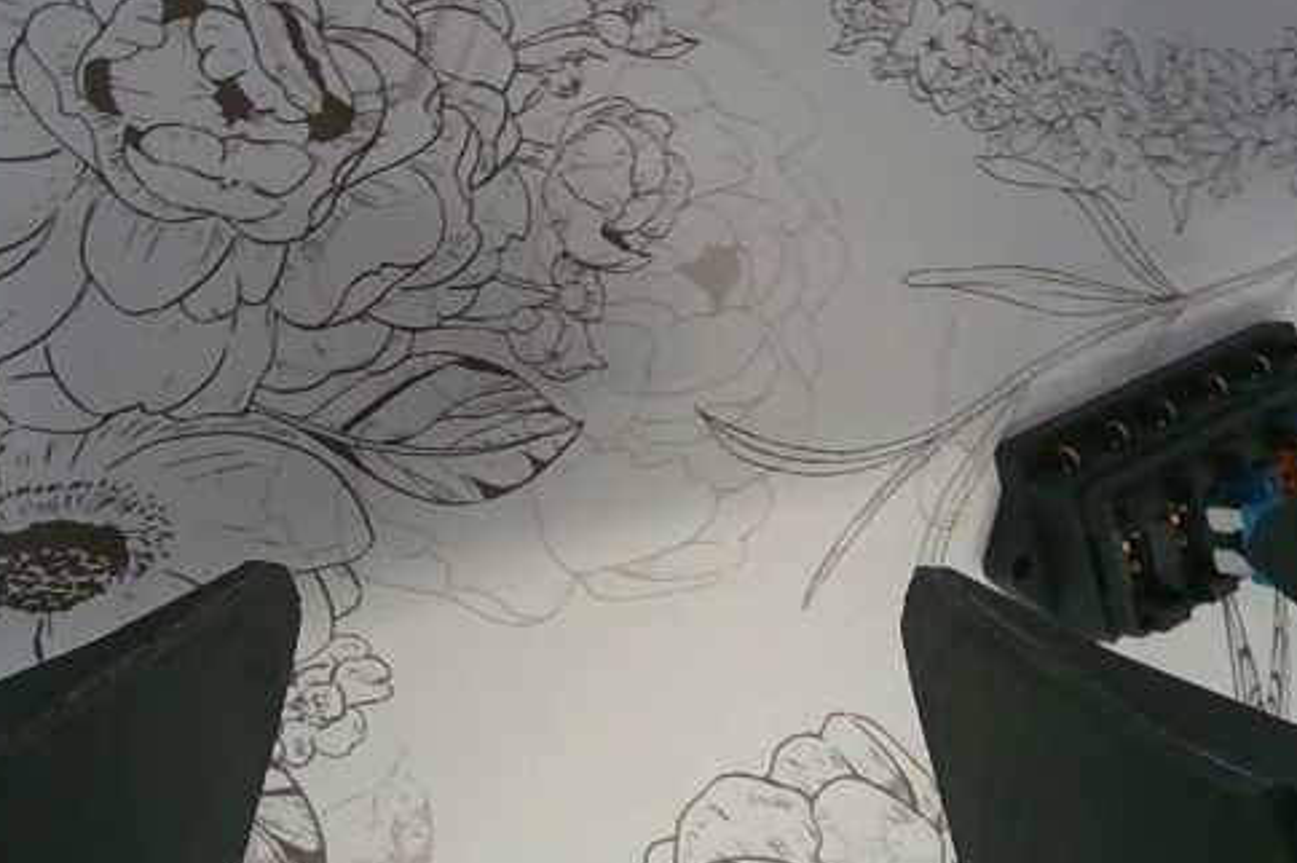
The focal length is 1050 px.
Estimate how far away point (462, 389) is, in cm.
19.1
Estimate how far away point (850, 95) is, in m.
0.216
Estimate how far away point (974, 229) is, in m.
0.230
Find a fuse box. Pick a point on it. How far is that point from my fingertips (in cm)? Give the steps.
Where the fingertips would meet: at (565, 586), depth ~ 15.0 cm
Fuse box: at (1134, 494), depth ~ 21.7 cm
Forward = object depth - fingertip depth = 21.7 - 15.0 = 6.7 cm
Right of the fingertips ~ 11.5 cm
Down from the fingertips ~ -1.1 cm
Distance = sqrt(forward**2 + right**2 + down**2) = sqrt(6.7**2 + 11.5**2 + (-1.1)**2) = 13.4 cm
